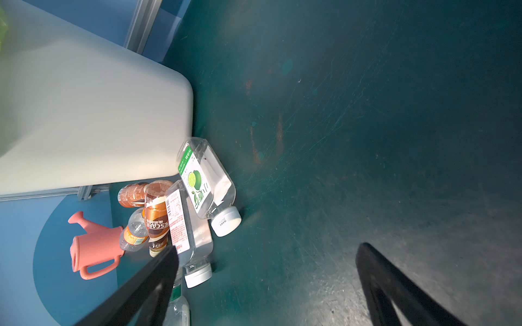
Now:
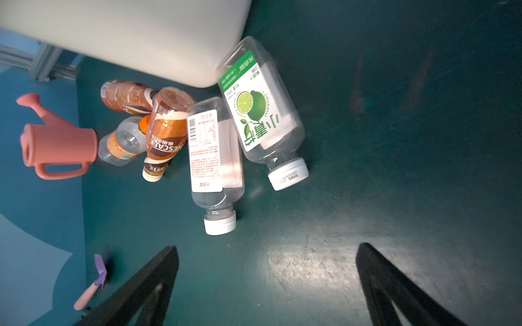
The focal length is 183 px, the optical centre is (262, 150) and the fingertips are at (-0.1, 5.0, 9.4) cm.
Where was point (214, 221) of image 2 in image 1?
[191, 274]
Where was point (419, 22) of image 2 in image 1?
[270, 101]
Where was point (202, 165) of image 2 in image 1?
[176, 232]
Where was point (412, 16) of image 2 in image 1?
[266, 98]
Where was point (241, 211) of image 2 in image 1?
[215, 262]
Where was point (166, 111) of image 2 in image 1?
[151, 200]
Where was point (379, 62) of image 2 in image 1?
[260, 129]
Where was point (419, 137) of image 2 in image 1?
[290, 170]
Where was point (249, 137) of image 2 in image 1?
[197, 202]
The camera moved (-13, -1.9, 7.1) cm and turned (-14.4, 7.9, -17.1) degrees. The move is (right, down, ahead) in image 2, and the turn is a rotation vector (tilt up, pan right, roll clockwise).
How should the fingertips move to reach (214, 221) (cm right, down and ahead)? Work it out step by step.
In image 1: (191, 274)
Lens distortion: small
Without the rotation = (191, 274) rotated by (14.4, -7.9, 17.1) degrees = (144, 195)
Shift in x = 144 - 214 = -70 px
Pixels from centre = 144 - 262 = -118 px
Depth = (focal length * move right - pixels from centre * move ahead) / shift = (183 * (-13) - (-118) * 7.1) / (-70) = (-2379 - (-837.8)) / (-70) = -1541.2 / (-70) = 22.0 cm
Right of the camera ~ -5.7 cm
Down from the camera ~ 8.0 cm
Offset = (right, down, depth) - fingertips = (-5.7, 8.0, 22.0) - (-0.1, 5.0, 9.4) = (-5.6, 3.0, 12.6) cm
If I closed now, would that point be between the fingertips? no
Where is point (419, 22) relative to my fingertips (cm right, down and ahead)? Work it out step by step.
In image 1: (270, 101)
Lens distortion: small
Without the rotation = (270, 101) rotated by (14.4, -7.9, 17.1) degrees = (267, 49)
Shift in x = 267 - 419 = -152 px
Pixels from centre = 267 - 262 = 5 px
Depth = (focal length * move right - pixels from centre * move ahead) / shift = (183 * (-13) - 5 * 7.1) / (-152) = (-2379 - 35.5) / (-152) = -2414.5 / (-152) = 15.9 cm
Right of the camera ~ 13.7 cm
Down from the camera ~ -10.4 cm
Offset = (right, down, depth) - fingertips = (13.7, -10.4, 15.9) - (-0.1, 5.0, 9.4) = (13.8, -15.4, 6.5) cm
If I closed now, would that point be between the fingertips? no
